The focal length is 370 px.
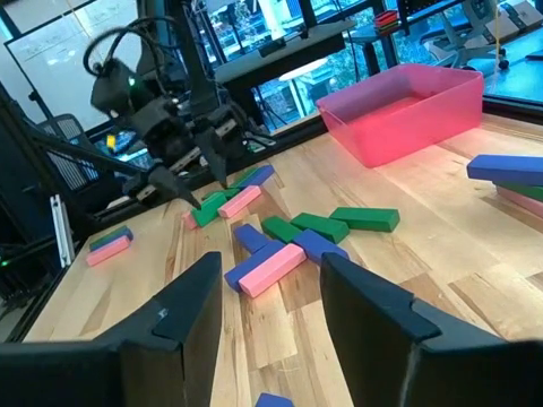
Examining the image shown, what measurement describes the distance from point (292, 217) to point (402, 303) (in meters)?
0.422

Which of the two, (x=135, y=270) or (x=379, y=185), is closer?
(x=379, y=185)

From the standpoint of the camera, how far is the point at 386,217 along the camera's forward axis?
39.3 centimetres

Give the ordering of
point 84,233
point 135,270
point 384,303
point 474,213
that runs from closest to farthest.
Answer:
point 384,303
point 474,213
point 135,270
point 84,233

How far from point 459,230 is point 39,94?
3.402m

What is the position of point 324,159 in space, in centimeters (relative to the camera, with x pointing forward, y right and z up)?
(63.2, 8.7, 7.4)

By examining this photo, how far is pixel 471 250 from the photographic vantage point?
1.082ft

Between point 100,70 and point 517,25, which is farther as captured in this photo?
point 517,25

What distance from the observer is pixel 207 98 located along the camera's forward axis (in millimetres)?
657

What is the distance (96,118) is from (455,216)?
10.566ft

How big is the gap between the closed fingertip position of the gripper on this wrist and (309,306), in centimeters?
24.5

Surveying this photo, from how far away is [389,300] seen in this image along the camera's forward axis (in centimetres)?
7.7

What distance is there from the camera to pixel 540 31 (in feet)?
11.406

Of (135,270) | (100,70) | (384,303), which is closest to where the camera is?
(384,303)

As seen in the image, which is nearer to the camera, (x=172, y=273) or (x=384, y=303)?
(x=384, y=303)

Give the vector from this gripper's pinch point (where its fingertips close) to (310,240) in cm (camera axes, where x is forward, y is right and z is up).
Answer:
(29.7, 3.9, -2.1)

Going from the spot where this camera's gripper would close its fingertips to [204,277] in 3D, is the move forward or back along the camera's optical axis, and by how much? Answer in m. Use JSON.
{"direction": "back", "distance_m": 0.024}

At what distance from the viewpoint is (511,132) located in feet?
1.565

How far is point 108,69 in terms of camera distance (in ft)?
1.557

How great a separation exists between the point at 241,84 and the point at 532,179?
2.867 feet

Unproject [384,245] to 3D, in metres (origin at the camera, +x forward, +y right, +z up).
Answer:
(0.377, 0.111, -0.042)

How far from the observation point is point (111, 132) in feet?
10.072

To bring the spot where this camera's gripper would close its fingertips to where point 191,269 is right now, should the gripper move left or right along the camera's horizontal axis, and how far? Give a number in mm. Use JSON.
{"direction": "left", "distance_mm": 23}

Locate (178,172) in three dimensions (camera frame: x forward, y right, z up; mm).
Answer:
(504, -130, 43)

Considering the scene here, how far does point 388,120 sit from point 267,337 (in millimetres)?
328

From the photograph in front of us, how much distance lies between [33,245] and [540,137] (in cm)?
91.5

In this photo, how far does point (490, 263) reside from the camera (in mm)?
308
